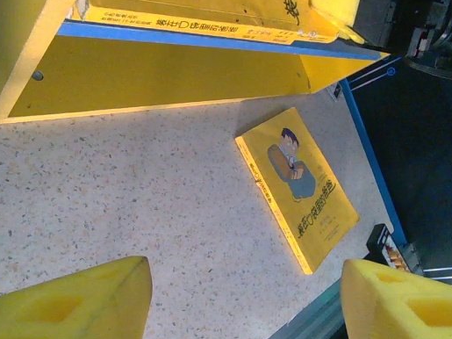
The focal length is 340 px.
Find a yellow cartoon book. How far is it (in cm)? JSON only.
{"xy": [313, 212], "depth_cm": 49.7}
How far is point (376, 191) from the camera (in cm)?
70.7
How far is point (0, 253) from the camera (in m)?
0.243
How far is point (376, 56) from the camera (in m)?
0.525
